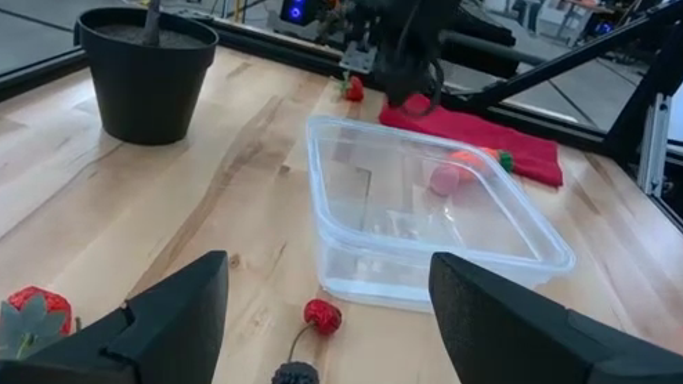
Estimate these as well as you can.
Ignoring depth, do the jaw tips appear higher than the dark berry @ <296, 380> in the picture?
yes
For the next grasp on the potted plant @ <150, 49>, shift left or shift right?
left
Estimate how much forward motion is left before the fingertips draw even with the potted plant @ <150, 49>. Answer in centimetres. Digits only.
27
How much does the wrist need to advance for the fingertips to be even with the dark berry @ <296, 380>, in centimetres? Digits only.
8
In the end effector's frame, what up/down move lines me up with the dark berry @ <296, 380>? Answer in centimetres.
down: 11
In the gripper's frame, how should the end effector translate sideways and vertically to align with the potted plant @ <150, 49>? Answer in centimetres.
left: 12, then up: 4
